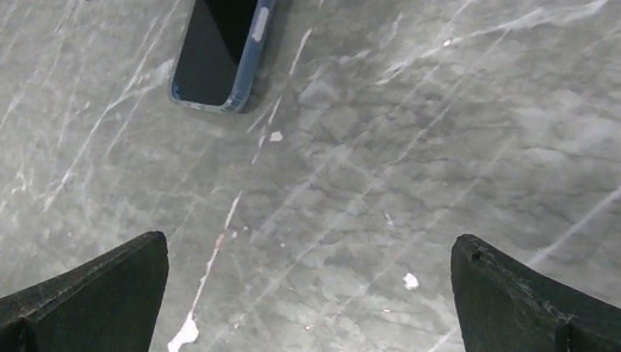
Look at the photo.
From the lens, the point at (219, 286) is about 29.6 centimetres away.
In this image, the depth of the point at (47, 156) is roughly 44.1 centimetres.
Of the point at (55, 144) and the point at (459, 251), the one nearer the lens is the point at (459, 251).
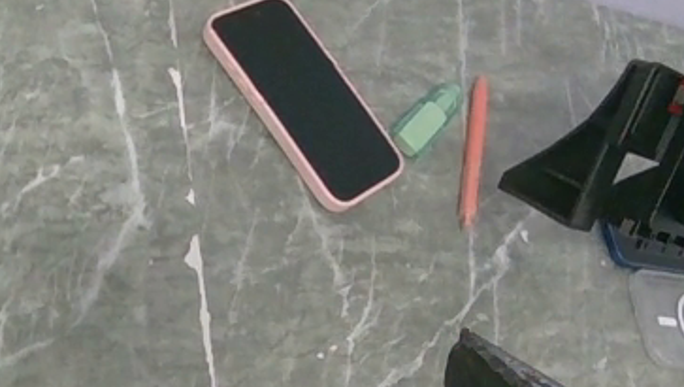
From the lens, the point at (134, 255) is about 43.0 centimetres away.
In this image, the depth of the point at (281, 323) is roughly 46.0 centimetres.
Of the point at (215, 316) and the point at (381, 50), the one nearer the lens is the point at (215, 316).
